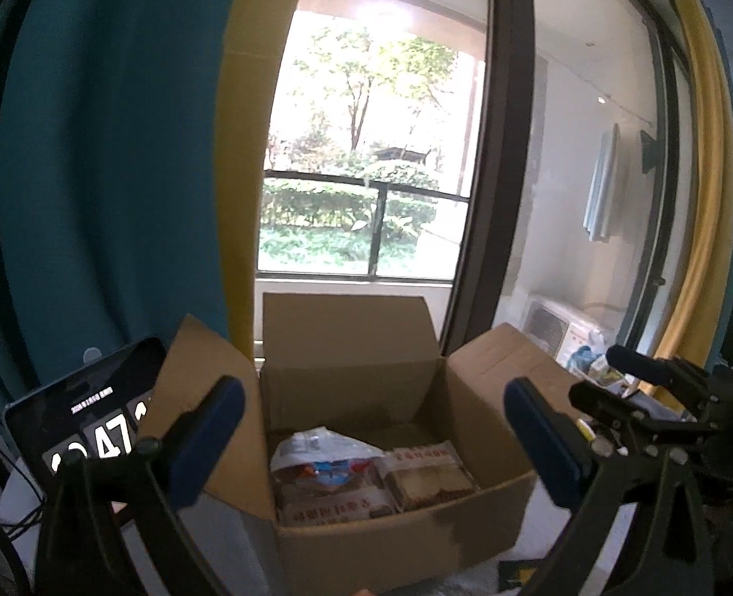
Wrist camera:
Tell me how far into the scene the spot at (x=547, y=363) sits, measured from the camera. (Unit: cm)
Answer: Around 36.3 centimeters
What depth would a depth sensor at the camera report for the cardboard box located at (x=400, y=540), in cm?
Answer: Around 20.1 centimeters
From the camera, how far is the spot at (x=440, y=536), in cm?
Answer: Around 21.4 centimeters
